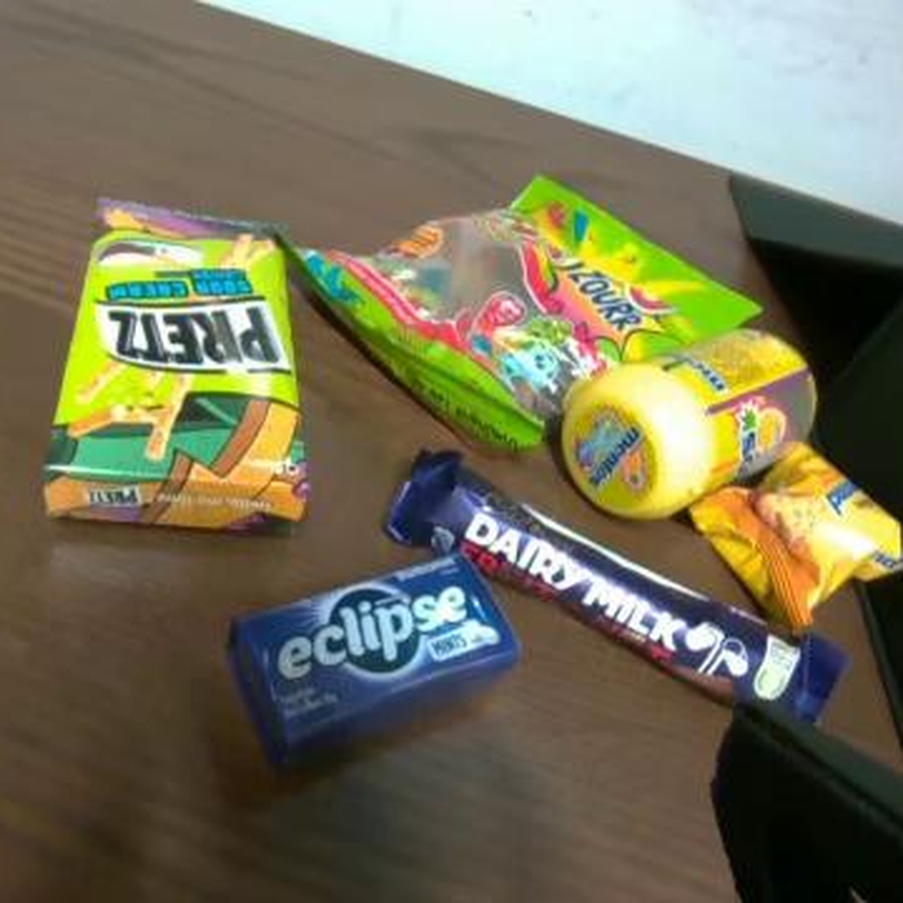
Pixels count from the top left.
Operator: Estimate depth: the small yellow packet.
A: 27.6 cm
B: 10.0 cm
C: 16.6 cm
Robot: A
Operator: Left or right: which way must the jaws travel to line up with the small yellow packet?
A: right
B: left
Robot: A
